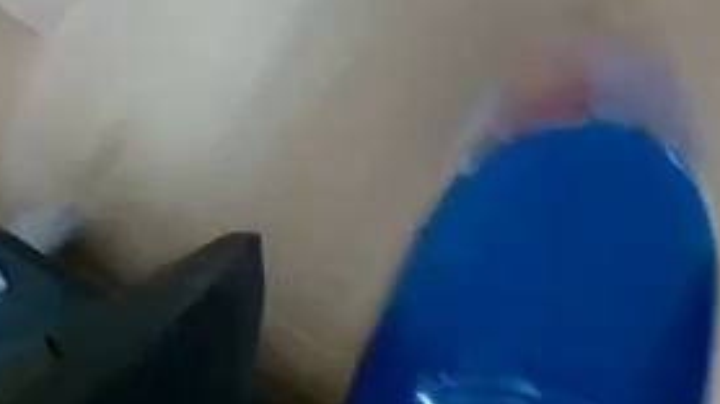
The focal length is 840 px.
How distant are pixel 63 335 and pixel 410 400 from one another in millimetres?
51

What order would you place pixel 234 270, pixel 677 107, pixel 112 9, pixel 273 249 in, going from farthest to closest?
pixel 273 249, pixel 112 9, pixel 677 107, pixel 234 270

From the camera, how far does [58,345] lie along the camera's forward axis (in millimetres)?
78

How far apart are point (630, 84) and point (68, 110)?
13.9cm

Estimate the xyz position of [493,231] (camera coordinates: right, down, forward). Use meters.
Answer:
(0.020, 0.004, 0.123)

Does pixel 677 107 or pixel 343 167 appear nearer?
pixel 677 107

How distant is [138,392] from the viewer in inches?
3.19

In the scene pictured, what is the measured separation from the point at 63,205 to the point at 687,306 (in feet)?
0.556

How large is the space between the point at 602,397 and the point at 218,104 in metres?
0.127

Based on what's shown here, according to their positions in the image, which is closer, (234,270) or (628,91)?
(234,270)

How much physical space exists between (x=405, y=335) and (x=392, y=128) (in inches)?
3.33

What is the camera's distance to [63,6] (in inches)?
8.05

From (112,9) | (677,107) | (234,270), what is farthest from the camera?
(112,9)

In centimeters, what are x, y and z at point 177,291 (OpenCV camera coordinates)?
(-1.9, 0.9, 9.1)

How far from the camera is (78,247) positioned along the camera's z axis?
9.35 inches

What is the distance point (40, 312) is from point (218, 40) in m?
0.081

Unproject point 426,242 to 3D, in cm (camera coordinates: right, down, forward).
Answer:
(1.0, 0.6, 13.0)

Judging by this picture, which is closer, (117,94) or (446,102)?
(446,102)

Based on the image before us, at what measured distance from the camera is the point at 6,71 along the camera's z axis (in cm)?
21.7

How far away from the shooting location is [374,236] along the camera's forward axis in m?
0.213

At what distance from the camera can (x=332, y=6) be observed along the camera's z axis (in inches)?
7.38

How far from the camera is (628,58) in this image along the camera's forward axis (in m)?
0.176

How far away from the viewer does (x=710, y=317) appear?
125 mm
